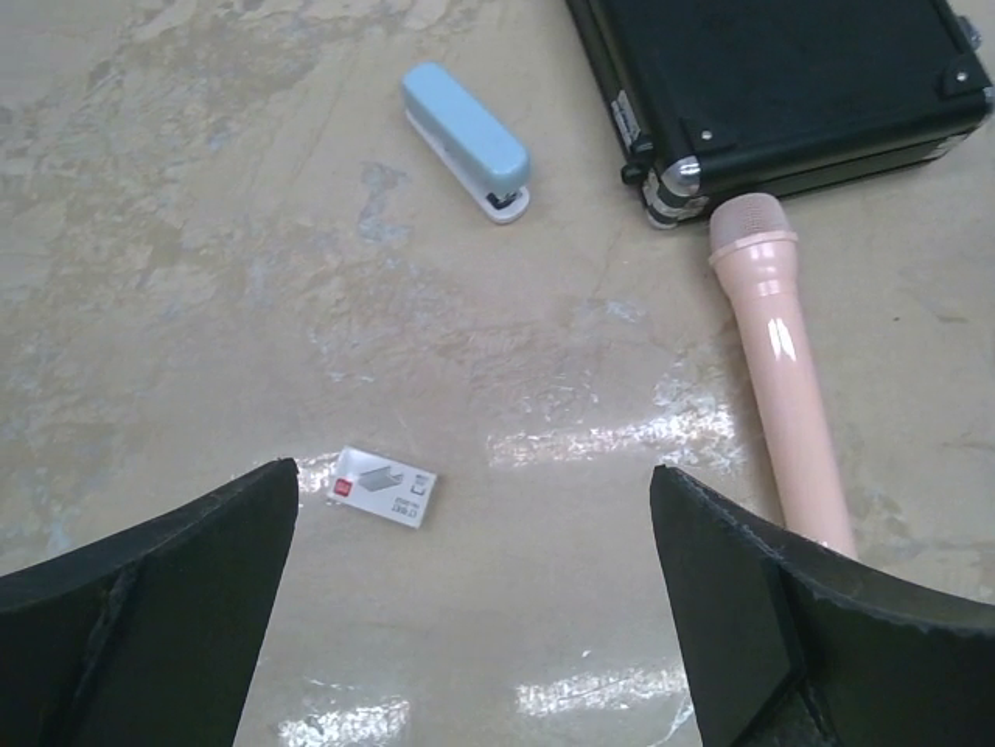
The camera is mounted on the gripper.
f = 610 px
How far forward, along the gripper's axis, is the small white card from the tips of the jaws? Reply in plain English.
The small white card is 0.093 m ahead.
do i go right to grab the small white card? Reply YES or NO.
NO
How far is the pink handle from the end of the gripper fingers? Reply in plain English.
Estimated at 0.253 m.
